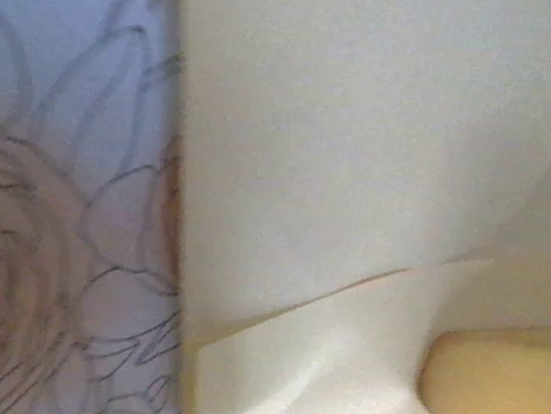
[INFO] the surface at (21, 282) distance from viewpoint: 7.4cm
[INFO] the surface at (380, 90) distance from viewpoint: 10.3cm
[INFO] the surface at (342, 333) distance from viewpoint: 11.1cm
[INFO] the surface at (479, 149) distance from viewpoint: 12.1cm
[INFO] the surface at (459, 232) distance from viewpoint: 12.4cm
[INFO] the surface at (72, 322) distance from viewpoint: 8.0cm
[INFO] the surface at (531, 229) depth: 13.8cm
